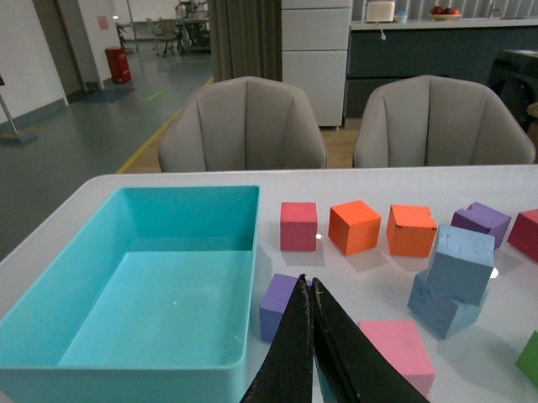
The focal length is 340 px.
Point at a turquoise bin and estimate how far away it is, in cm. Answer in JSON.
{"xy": [152, 278], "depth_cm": 50.7}
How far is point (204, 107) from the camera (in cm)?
96.8
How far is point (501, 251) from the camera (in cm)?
54.2
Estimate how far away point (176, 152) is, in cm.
92.4
